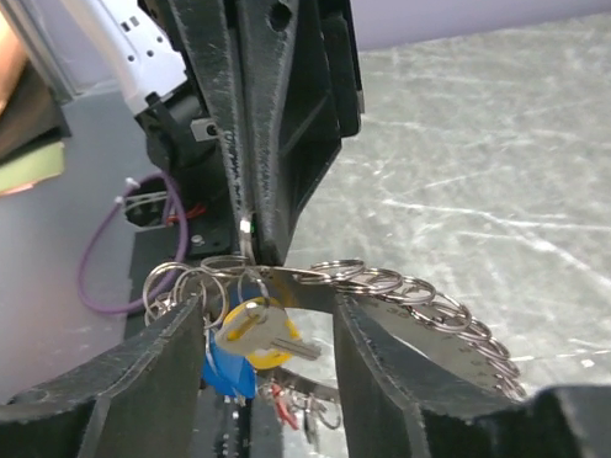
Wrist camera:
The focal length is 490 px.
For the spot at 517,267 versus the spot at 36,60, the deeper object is the spot at 36,60.
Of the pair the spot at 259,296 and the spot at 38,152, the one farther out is the spot at 38,152.
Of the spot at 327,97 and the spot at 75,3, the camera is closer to the spot at 327,97.
